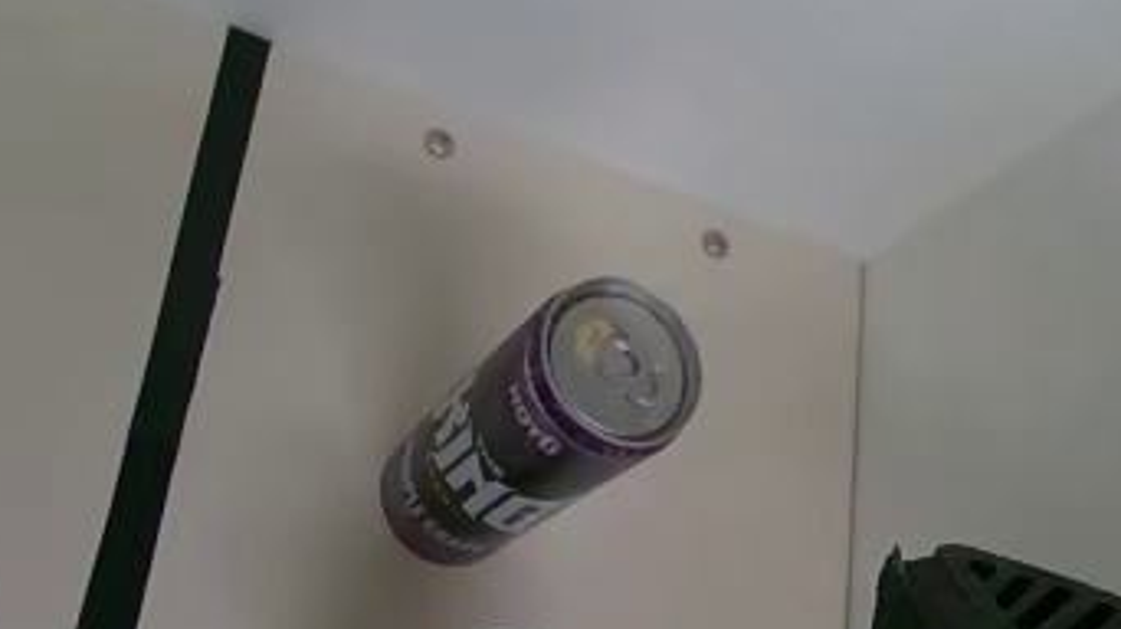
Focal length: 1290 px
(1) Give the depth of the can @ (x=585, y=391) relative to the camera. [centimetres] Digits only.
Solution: 38.1
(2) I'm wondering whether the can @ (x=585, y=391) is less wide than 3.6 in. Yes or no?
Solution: Yes.
